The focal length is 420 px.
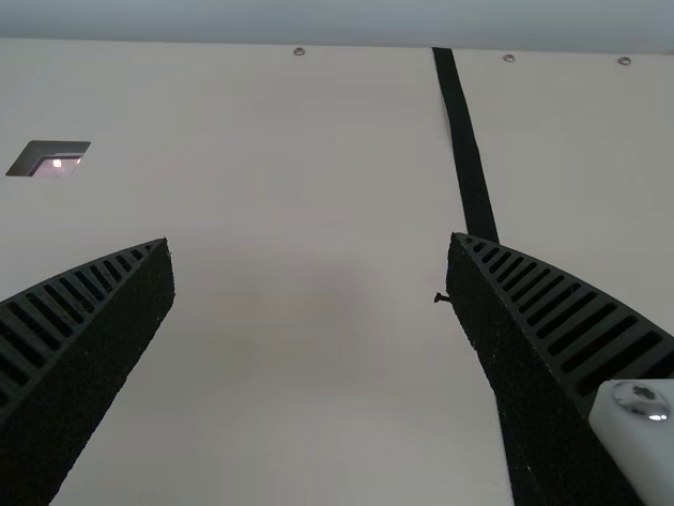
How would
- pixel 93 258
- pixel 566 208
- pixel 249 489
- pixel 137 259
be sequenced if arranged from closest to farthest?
pixel 137 259
pixel 249 489
pixel 93 258
pixel 566 208

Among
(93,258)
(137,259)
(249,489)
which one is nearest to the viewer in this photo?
(137,259)

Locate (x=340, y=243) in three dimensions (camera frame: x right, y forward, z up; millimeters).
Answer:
(3, 345, 8)

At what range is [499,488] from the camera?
24.1 centimetres

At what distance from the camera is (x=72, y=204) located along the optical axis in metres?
0.37

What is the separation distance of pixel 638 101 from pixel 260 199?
43.6 cm

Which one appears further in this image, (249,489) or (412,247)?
(412,247)

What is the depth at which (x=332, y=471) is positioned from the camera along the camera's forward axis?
24.6cm

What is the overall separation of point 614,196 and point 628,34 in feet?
1.00

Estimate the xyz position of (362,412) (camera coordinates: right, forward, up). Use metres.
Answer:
(0.016, 0.266, -0.101)

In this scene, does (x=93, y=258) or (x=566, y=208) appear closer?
(x=93, y=258)

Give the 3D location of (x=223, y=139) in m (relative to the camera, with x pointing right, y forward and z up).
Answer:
(-0.114, 0.421, 0.114)

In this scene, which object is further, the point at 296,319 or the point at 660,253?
the point at 660,253

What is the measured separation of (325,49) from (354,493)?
0.49 metres

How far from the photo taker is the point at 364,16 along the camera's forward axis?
0.54 meters

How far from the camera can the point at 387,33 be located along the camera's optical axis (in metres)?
0.55

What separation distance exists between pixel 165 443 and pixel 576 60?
0.60m

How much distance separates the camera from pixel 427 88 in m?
0.48

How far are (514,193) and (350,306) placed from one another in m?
0.19

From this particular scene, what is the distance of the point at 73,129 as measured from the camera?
0.43 metres

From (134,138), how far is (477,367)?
1.256 feet

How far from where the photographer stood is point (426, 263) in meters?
0.33

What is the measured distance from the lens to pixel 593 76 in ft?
1.63
